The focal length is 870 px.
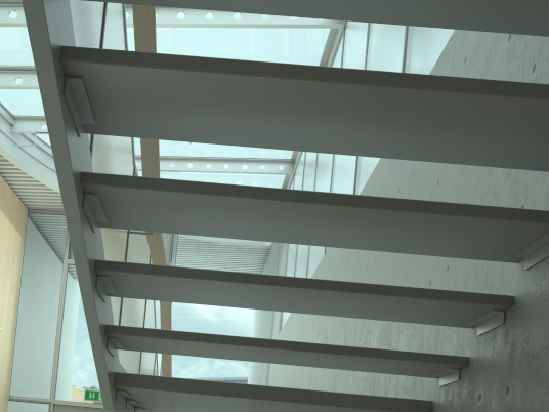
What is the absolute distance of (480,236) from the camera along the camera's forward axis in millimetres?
2999

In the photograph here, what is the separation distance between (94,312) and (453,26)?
164 centimetres

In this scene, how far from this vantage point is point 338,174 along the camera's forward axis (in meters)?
9.17

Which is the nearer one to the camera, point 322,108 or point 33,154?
point 322,108

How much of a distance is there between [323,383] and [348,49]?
3499 millimetres

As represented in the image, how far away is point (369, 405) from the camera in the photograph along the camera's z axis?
409 cm

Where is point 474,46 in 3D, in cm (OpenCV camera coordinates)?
(89, -68, 440)

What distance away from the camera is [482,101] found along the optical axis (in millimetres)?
2433

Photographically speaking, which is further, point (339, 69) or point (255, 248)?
point (255, 248)

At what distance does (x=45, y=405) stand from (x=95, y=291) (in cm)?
1298

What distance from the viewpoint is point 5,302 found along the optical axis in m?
14.8

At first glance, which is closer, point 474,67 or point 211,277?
point 211,277

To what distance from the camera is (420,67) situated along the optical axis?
19.0 ft

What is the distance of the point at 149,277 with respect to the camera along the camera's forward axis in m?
3.21

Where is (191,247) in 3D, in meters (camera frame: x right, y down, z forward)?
(-1.54, 0.75, 16.38)

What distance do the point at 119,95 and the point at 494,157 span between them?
1116 millimetres

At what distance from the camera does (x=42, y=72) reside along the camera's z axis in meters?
2.29

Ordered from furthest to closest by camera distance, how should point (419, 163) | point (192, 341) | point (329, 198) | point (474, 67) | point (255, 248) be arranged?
point (255, 248)
point (419, 163)
point (474, 67)
point (192, 341)
point (329, 198)

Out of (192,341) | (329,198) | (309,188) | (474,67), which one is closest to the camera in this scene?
(329,198)

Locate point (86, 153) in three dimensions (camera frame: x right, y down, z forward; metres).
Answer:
(-0.60, -0.16, 2.84)

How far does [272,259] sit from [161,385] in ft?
40.7

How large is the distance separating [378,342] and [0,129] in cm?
867

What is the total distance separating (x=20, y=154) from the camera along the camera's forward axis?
44.3 feet
